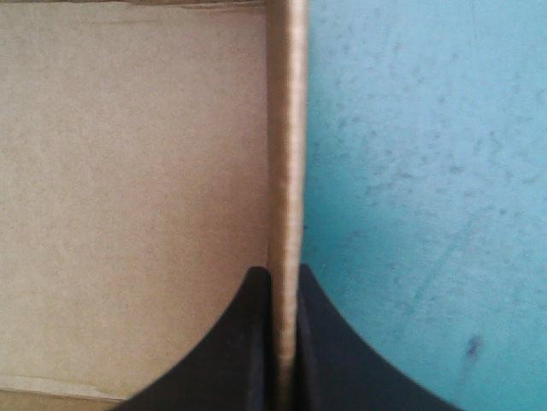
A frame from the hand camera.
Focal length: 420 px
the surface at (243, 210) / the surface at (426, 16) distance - 11.0 cm
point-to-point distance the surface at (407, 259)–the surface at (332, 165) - 5.2 cm
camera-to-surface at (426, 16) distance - 17.4 cm
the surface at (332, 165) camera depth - 18.3 cm
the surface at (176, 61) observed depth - 17.4 cm
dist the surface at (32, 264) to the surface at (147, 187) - 6.5 cm
